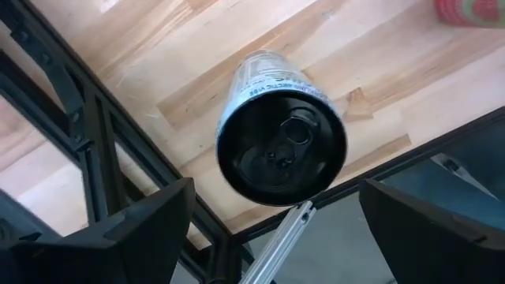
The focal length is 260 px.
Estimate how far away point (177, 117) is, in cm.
26.1
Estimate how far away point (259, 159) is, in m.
0.106
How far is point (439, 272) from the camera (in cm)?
6.7
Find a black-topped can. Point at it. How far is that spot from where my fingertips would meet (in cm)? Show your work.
Where the fingertips would meet: pixel (278, 189), depth ~ 11.0 cm
Black-topped can: pixel (281, 129), depth ~ 10.0 cm
Ahead = object depth - fingertip depth = 10.0 - 11.0 = -1.0 cm
Right of the fingertips ~ 0.0 cm
Down from the fingertips ~ -2.5 cm
Distance = sqrt(ahead**2 + right**2 + down**2) = sqrt((-1.0)**2 + 0.0**2 + (-2.5)**2) = 2.7 cm
